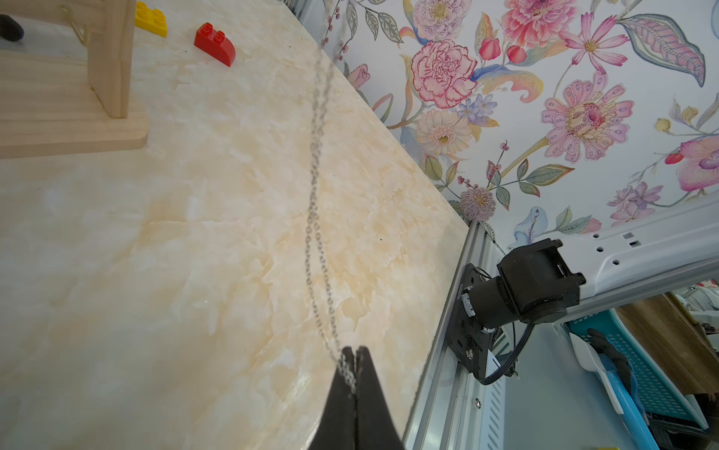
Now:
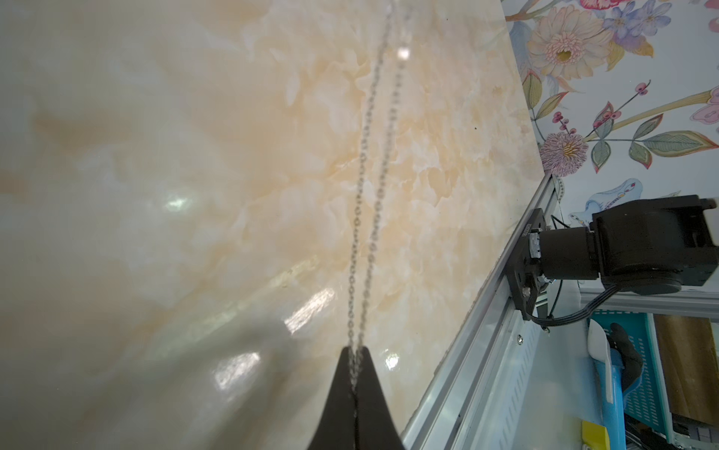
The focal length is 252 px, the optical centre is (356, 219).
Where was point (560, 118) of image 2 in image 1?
[462, 180]
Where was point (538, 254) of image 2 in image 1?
[473, 312]
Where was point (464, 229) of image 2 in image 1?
[390, 332]
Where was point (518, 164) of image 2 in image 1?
[435, 238]
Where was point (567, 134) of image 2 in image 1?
[473, 189]
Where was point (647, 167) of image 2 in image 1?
[539, 195]
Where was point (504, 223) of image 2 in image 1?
[433, 299]
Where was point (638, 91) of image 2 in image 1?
[503, 148]
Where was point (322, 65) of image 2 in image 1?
[234, 287]
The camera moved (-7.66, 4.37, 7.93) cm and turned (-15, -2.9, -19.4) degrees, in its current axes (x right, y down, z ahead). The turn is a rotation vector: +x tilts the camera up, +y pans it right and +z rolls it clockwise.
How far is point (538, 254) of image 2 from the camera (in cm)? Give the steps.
Match in image 1: (473, 312)
Lens distortion: small
Without the rotation = (473, 312) rotated by (15, 2.9, 19.4) degrees = (454, 277)
Disparity in x = 454 - 538 = -84 px
Pixels from centre = 454 - 356 = 98 px
Depth = (focal length * move right - pixels from centre * move ahead) / disparity = (252 * (-7.66) - 98 * 7.93) / (-84) = (-1930.32 - 777.14) / (-84) = -2707.46 / (-84) = 32.2 cm
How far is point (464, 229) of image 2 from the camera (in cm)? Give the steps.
Match in image 1: (390, 332)
Lens distortion: small, but non-square pixels can throw off triangulation
Estimated depth ~ 23.5 cm
